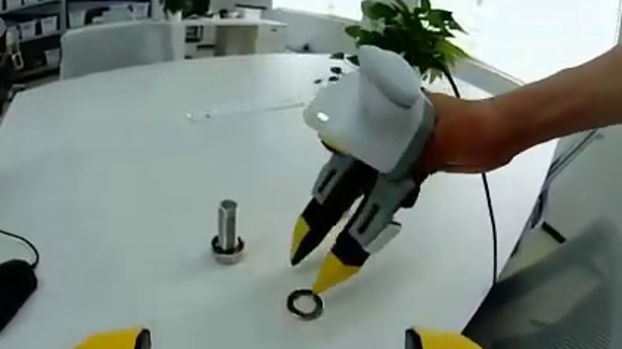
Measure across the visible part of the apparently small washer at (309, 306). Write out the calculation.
Physical size ≈ 3.6 cm
Edge pixels: (289, 294), (321, 313)
Size in the image = sqrt((321 - 289)^2 + (313 - 294)^2) = 37 px
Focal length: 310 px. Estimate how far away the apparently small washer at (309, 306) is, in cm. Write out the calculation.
Depth = focal length * physical size / size in the image = 310 * 3.6 / 37 = 30.2 cm
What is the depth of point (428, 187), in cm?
49.6
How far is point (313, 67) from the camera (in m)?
1.196
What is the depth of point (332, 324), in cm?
27.3
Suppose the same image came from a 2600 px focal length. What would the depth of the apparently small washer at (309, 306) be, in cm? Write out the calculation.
Depth = focal length * physical size / size in the image = 2600 * 3.6 / 37 = 253.0 cm
